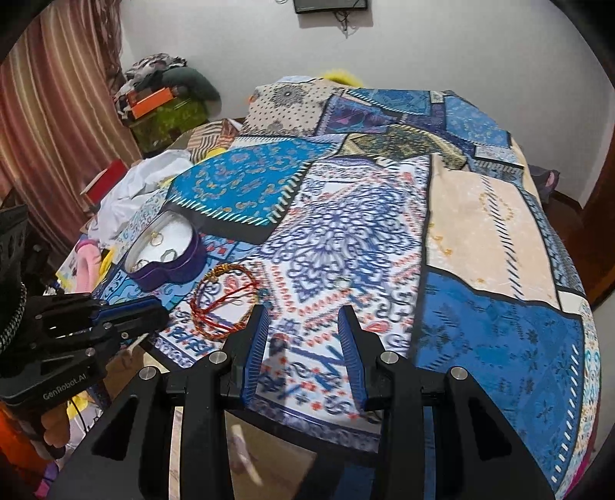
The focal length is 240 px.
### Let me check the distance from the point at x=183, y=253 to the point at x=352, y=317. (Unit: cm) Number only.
17.8

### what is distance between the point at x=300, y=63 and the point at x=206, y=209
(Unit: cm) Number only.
135.4

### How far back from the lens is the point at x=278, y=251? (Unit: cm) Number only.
18.5

